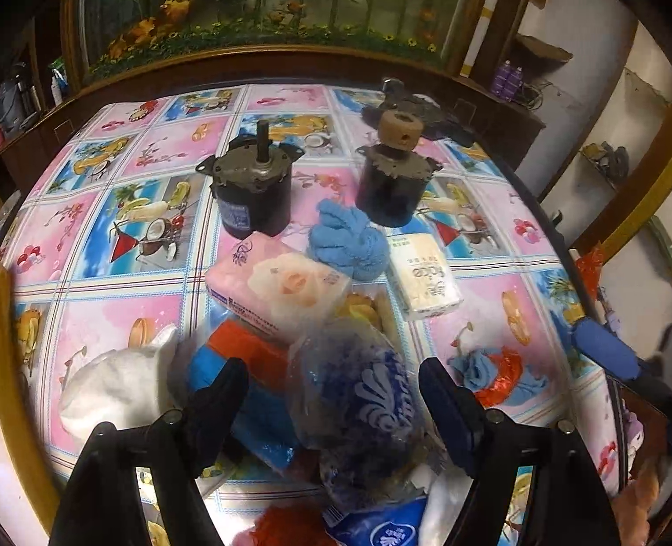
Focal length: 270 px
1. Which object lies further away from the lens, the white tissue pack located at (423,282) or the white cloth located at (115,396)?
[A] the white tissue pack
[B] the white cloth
A
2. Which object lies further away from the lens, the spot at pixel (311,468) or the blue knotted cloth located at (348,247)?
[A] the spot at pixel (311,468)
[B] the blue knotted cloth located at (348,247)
B
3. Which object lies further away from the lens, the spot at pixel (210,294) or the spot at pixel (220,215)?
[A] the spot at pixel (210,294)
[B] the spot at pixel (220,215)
B
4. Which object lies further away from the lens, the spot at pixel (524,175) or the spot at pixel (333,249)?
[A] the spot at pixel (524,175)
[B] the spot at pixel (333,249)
A
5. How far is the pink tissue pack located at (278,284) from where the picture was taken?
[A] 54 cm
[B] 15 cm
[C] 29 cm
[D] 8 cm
B
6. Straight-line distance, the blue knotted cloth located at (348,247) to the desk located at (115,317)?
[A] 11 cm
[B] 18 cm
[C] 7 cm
B
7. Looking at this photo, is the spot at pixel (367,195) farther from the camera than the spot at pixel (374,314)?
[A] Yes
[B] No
A
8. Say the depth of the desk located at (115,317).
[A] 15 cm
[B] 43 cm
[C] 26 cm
A
